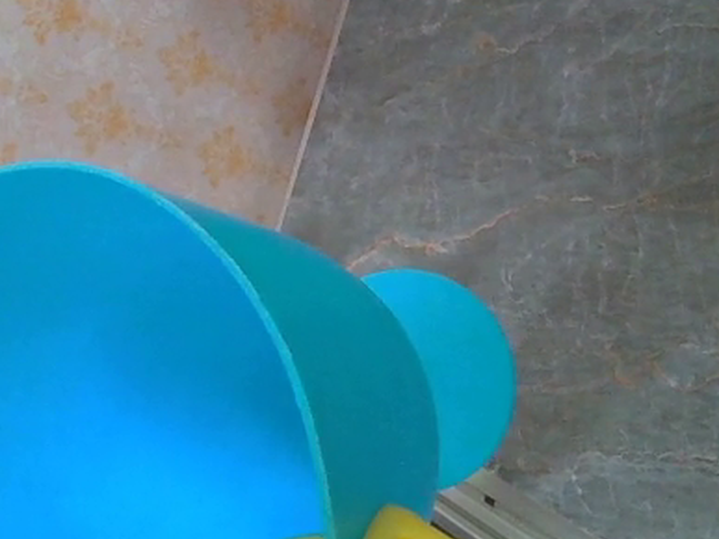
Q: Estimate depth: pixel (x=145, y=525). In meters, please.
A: Approx. 0.153m
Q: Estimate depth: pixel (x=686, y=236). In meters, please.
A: Approx. 0.390m
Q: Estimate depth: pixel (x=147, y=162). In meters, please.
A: Approx. 0.646m
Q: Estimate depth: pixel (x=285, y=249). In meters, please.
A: Approx. 0.102m
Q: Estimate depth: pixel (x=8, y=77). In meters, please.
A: Approx. 0.557m
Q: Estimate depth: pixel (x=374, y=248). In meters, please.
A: Approx. 0.566m
